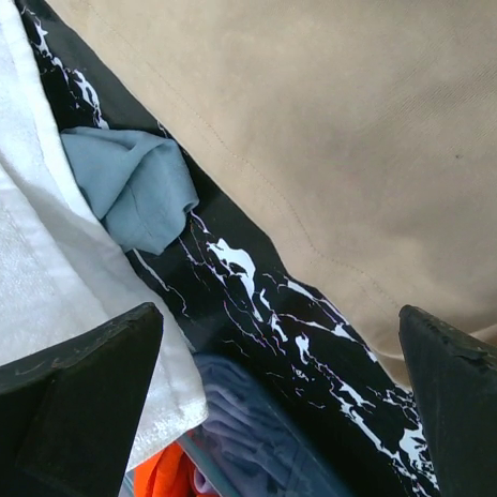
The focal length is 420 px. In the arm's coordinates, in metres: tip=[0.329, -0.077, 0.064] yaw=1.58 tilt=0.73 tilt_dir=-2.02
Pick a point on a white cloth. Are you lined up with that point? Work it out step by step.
White cloth: at (34, 273)
Going straight down, the gripper lands at: (352, 258)
Error right in the picture ≈ -0.169 m
Error up in the picture ≈ -0.044 m
Picture right, in the arm's axes = (cos(yaw), sin(yaw)) = (cos(1.58), sin(1.58)) = (-0.009, 1.000)
Picture up, in the arm's axes = (-sin(yaw), cos(yaw)) = (-1.000, -0.009)
Move = error right × picture right + error up × picture up = -0.169 × (-0.009, 1.000) + (-0.044) × (-1.000, -0.009) = (0.046, -0.169) m
Goal = tip + move = (0.329, -0.077) + (0.046, -0.169) = (0.375, -0.246) m
Length of the move = √(0.046² + (-0.169)²) = 0.175 m
Lined up (within 0.02 m)? 0.175 ≥ 0.02, so no
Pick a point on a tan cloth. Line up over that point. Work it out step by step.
Tan cloth: at (425, 152)
Going straight down, the gripper lands at: (352, 258)
Error right in the picture ≈ 0.023 m
Error up in the picture ≈ 0.051 m
Picture right, in the arm's axes = (cos(yaw), sin(yaw)) = (cos(1.58), sin(1.58)) = (-0.009, 1.000)
Picture up, in the arm's axes = (-sin(yaw), cos(yaw)) = (-1.000, -0.009)
Move = error right × picture right + error up × picture up = 0.023 × (-0.009, 1.000) + 0.051 × (-1.000, -0.009) = (-0.051, 0.023) m
Goal = tip + move = (0.329, -0.077) + (-0.051, 0.023) = (0.278, -0.054) m
Length of the move = √((-0.051)² + 0.023²) = 0.056 m
Lined up already (within 0.02 m)? 0.056 ≥ 0.02, so no
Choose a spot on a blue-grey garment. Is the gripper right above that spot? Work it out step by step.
Blue-grey garment: at (132, 179)
Going straight down, the gripper lands at: (352, 258)
Error right in the picture ≈ -0.164 m
Error up in the picture ≈ -0.005 m, ignoring height (the point only appears above the landing spot because of the viewpoint)
Picture right, in the arm's axes = (cos(yaw), sin(yaw)) = (cos(1.58), sin(1.58)) = (-0.009, 1.000)
Picture up, in the arm's axes = (-sin(yaw), cos(yaw)) = (-1.000, -0.009)
Move = error right × picture right + error up × picture up = -0.164 × (-0.009, 1.000) + (-0.005) × (-1.000, -0.009) = (0.006, -0.164) m
Goal = tip + move = (0.329, -0.077) + (0.006, -0.164) = (0.335, -0.241) m
Length of the move = √(0.006² + (-0.164)²) = 0.164 m
Lined up (within 0.02 m)? 0.164 ≥ 0.02, so no
